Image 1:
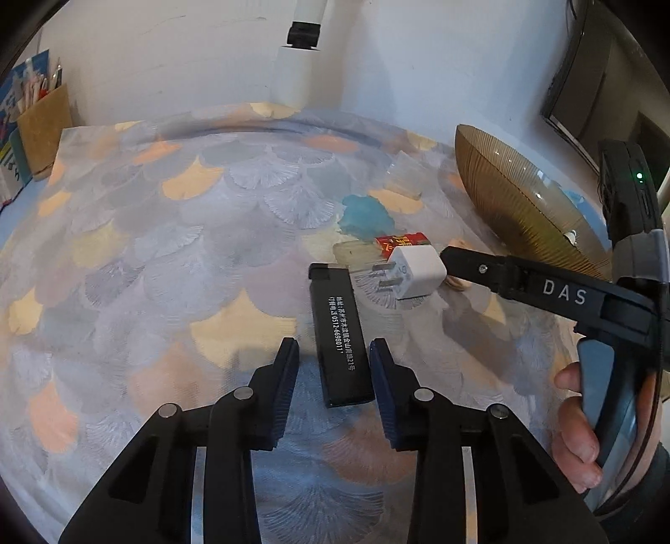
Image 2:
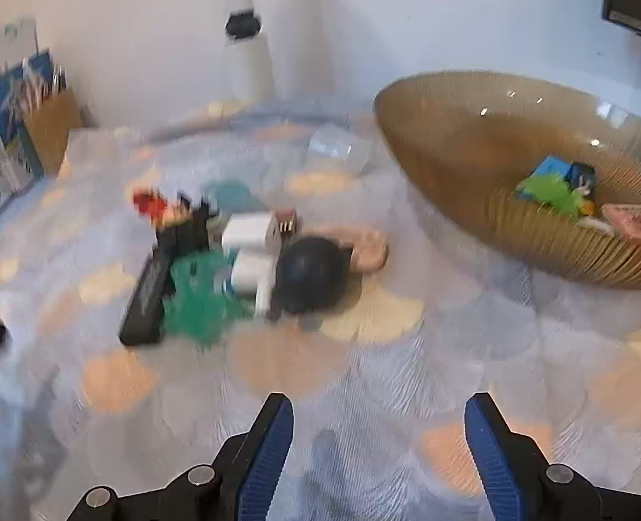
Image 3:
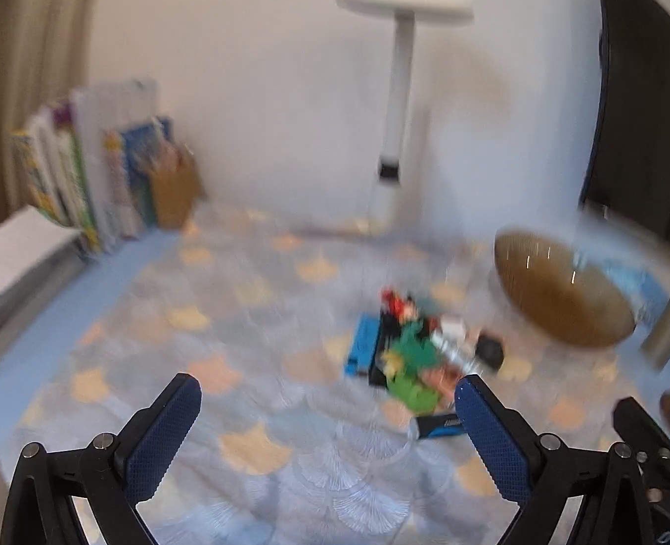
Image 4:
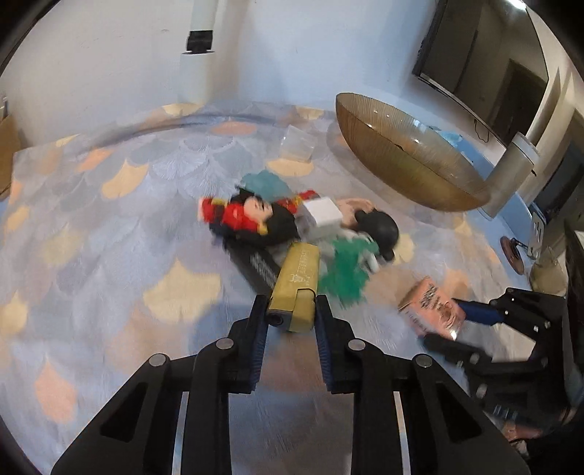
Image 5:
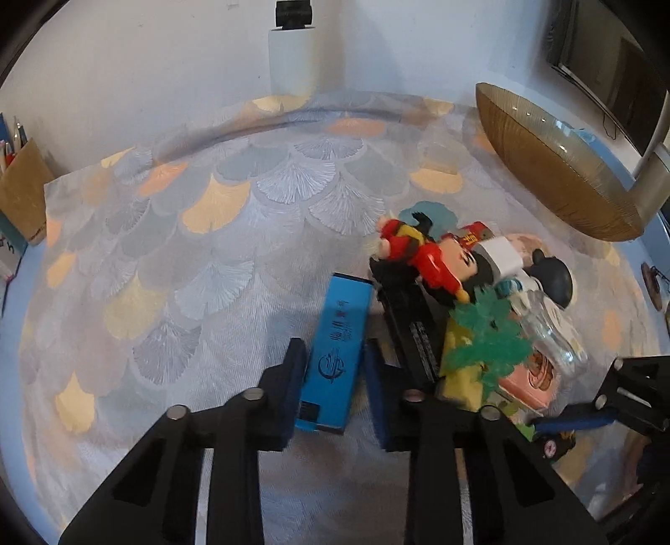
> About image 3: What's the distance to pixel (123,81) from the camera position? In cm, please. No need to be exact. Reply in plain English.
Roughly 36 cm.
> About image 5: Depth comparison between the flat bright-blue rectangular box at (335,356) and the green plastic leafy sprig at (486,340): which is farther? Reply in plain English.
The flat bright-blue rectangular box sits farther back.
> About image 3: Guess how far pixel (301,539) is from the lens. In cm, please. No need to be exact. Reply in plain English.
It's roughly 15 cm from the lens.
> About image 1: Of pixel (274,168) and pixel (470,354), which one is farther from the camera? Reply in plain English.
That's pixel (274,168).
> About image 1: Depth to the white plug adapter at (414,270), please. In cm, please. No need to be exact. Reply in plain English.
Roughly 15 cm.
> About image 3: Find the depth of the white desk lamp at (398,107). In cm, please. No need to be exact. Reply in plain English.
The white desk lamp at (398,107) sits about 38 cm away.
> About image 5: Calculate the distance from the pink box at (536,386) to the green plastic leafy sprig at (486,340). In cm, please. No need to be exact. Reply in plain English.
They're about 6 cm apart.
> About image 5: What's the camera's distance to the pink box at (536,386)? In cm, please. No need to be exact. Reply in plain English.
Looks like 10 cm.
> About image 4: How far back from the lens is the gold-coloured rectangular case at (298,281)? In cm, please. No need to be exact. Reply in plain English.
Its depth is about 12 cm.
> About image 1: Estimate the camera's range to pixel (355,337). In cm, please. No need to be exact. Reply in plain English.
The depth is 13 cm.
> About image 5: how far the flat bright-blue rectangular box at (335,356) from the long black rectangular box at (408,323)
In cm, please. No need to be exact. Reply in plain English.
Around 4 cm.
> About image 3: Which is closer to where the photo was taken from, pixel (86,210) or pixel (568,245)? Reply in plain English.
Pixel (86,210) is the nearer one.
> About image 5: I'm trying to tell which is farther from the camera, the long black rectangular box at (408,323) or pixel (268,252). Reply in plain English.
The more distant is pixel (268,252).
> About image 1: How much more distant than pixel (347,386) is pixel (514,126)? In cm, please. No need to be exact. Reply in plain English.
21 cm more distance.
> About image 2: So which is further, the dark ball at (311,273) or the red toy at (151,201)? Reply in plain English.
The red toy is further away.
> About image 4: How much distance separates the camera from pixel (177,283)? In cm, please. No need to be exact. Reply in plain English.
It's about 14 cm away.
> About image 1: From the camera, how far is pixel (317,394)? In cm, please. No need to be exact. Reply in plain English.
It's 12 cm away.
